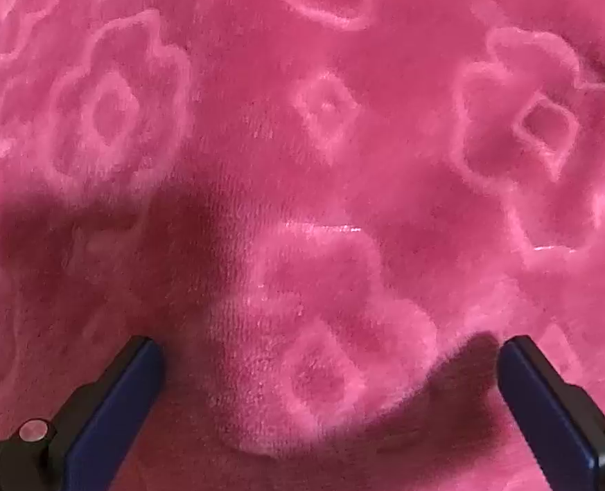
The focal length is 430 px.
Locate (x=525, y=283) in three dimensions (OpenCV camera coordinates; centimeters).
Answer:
(6.7, 1.2, 11.6)

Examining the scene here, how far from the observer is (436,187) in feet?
0.398

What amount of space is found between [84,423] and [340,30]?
0.135 metres

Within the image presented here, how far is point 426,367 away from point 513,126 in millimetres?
79

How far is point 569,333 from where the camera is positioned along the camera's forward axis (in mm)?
113

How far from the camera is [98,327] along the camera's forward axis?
13.2 cm

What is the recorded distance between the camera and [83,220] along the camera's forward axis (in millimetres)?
137

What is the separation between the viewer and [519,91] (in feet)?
0.392

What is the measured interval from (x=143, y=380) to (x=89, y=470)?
0.129ft

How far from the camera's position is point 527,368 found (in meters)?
0.097

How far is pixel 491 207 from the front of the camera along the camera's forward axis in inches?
4.61

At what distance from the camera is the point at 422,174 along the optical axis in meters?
0.122

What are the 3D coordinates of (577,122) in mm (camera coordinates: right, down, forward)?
(90, -39, 115)

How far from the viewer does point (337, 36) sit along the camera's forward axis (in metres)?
0.128

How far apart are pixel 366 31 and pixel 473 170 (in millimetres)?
58

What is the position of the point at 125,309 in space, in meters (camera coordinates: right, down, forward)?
(-0.059, 0.022, 0.132)
